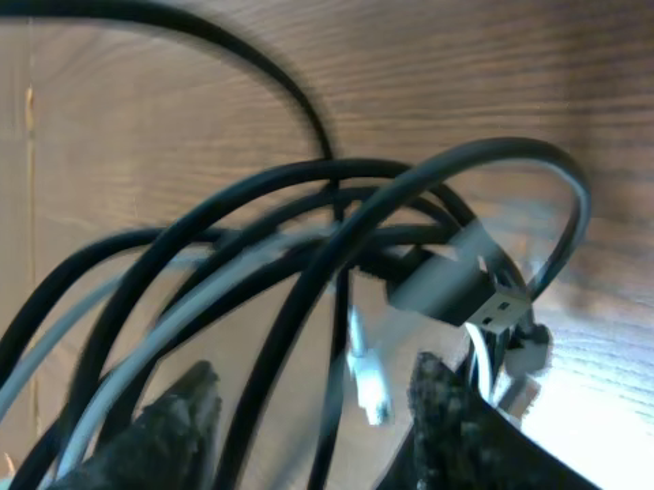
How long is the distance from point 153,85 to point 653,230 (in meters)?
0.428

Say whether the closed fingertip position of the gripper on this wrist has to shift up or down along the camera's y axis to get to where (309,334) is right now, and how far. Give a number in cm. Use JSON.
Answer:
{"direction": "down", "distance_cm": 2.7}

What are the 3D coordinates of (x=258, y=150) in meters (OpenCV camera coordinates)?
(-0.053, -0.072, 0.333)

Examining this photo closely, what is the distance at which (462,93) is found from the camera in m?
0.228

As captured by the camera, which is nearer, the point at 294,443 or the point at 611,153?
the point at 611,153

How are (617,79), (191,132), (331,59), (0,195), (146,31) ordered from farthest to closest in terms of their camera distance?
1. (0,195)
2. (146,31)
3. (191,132)
4. (331,59)
5. (617,79)

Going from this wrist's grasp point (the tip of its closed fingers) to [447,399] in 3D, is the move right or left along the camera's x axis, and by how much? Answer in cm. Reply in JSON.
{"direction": "right", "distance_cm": 2.6}

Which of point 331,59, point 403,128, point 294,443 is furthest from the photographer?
point 294,443

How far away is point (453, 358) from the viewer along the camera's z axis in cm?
23.7

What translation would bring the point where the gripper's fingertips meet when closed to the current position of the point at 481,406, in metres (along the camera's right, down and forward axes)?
(0.031, -0.008, -0.021)

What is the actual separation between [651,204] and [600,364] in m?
0.069

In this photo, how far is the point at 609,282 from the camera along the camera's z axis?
189 mm

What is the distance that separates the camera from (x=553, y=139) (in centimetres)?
20.1

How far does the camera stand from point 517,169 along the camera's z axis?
21.2 cm

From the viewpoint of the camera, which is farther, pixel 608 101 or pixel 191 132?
pixel 191 132

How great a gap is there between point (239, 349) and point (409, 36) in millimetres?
258

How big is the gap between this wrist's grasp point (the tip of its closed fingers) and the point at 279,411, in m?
0.252

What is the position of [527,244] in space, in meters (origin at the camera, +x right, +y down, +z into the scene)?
(0.093, 0.000, 0.210)

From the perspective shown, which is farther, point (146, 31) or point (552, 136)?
point (146, 31)

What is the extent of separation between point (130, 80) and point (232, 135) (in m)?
0.203

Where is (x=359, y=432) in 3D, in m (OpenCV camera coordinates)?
(0.020, 0.118, 0.279)

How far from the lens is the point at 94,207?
549 millimetres

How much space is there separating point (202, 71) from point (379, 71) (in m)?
0.190

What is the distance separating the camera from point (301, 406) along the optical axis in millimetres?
313

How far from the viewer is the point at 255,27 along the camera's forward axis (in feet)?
1.082

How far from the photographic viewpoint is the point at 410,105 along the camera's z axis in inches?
9.73

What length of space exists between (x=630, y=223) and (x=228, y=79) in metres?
0.293
